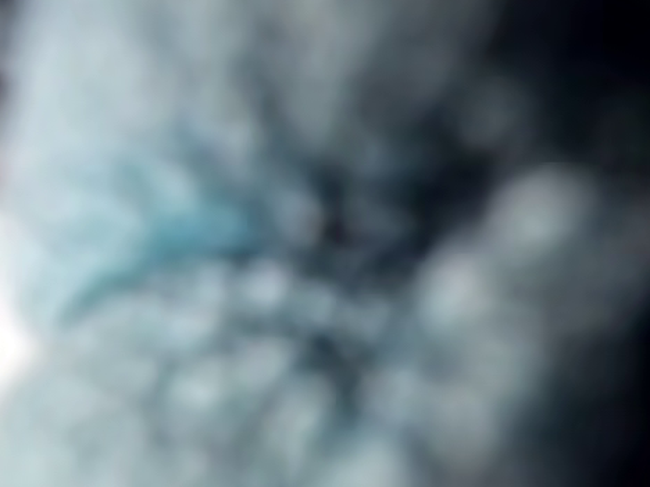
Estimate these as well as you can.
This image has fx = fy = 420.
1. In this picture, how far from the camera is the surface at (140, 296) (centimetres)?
That's 9.9 centimetres.
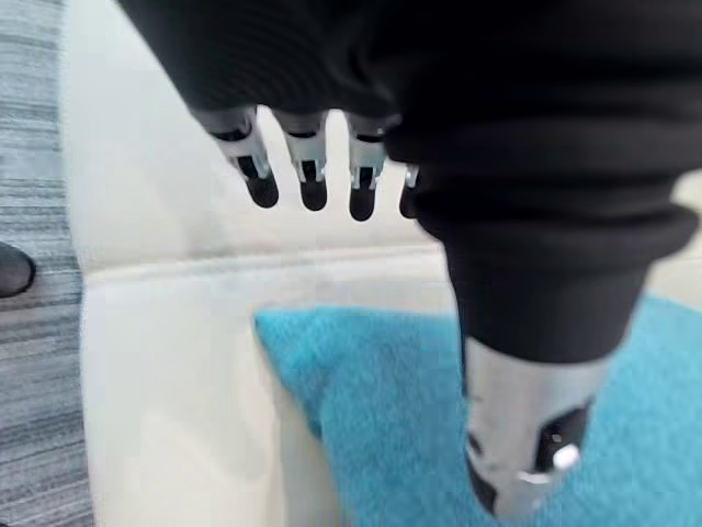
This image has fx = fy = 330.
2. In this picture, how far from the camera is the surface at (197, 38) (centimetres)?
That's 6.0 centimetres.
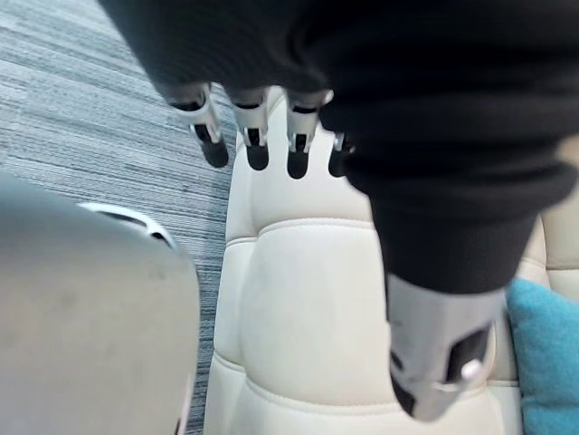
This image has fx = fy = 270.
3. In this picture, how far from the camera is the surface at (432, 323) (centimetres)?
That's 6.1 centimetres.
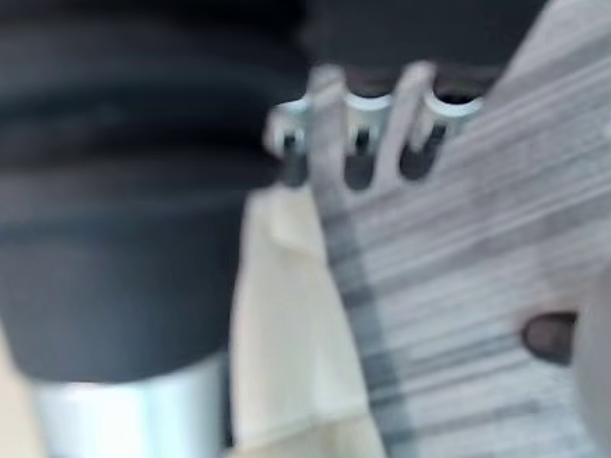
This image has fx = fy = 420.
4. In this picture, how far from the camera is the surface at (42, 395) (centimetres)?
That's 5.3 centimetres.
